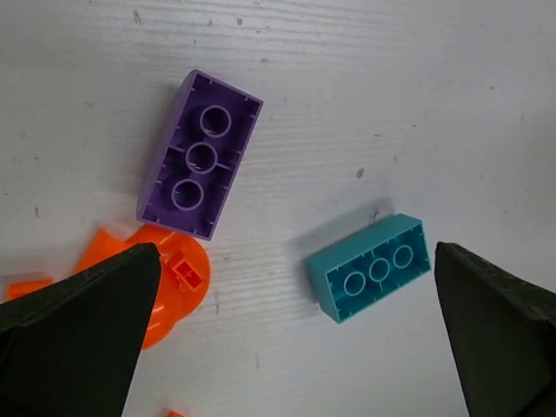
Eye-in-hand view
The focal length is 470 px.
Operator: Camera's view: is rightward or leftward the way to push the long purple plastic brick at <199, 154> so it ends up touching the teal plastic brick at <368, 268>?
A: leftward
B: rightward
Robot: B: rightward
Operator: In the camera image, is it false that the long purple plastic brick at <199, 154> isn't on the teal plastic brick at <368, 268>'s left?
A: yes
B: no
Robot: A: yes
